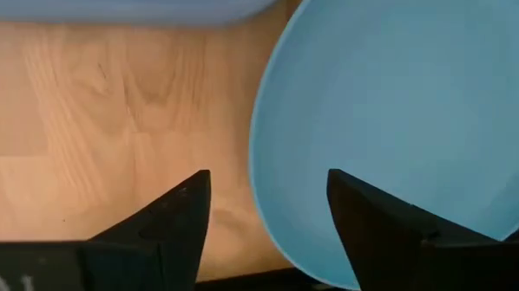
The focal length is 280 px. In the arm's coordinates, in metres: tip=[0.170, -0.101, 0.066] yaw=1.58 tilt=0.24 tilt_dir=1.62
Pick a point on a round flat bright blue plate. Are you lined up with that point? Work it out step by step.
Round flat bright blue plate: at (399, 117)
Where the gripper would land: (233, 130)
Offset right in the image ≈ 0.121 m
Offset up in the image ≈ 0.001 m
Image right, in the arm's axes = (cos(yaw), sin(yaw)) = (cos(1.58), sin(1.58)) = (-0.009, 1.000)
Image up, in the arm's axes = (-sin(yaw), cos(yaw)) = (-1.000, -0.009)
Move = offset right × image right + offset up × image up = 0.121 × (-0.009, 1.000) + 0.001 × (-1.000, -0.009) = (-0.002, 0.121) m
Goal = tip + move = (0.170, -0.101) + (-0.002, 0.121) = (0.168, 0.020) m
Distance to move = √((-0.002)² + 0.121²) = 0.121 m
Lined up (within 0.02 m)? 0.121 ≥ 0.02, so no
